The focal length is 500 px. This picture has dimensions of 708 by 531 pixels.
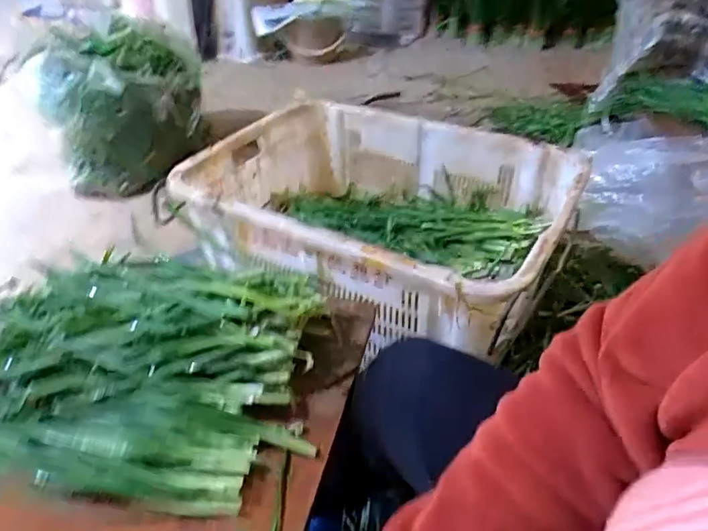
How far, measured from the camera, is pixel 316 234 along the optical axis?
0.757m

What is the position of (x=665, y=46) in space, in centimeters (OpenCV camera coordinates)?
(82.3, -57.8, 130.9)

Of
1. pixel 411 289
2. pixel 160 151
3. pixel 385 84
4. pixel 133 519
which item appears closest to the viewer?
pixel 133 519

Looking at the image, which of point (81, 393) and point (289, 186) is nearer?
point (81, 393)

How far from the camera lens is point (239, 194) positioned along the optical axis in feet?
3.702

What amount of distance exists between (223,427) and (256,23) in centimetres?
210.5

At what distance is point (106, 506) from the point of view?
17.52 inches

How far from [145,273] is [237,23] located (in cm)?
198.5

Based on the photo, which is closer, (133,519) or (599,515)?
(599,515)

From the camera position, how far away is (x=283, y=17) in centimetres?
208.0

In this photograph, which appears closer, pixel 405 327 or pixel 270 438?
pixel 270 438

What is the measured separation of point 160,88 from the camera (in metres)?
1.452

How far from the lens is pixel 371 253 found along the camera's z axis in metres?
0.720

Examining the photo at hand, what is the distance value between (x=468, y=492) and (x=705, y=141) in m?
1.113

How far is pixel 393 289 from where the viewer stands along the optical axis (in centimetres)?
76.8

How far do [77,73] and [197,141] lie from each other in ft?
1.275

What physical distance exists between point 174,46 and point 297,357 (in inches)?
48.89

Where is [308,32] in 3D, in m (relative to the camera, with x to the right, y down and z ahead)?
(-0.202, -1.041, 2.214)

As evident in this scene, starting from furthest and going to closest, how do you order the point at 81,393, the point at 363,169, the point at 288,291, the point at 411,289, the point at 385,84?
the point at 385,84
the point at 363,169
the point at 411,289
the point at 288,291
the point at 81,393

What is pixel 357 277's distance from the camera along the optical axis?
787mm

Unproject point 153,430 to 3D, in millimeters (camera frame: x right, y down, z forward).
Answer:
(-193, 159, 475)

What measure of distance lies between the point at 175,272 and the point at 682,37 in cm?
144.4

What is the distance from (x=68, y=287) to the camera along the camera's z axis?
0.602 m
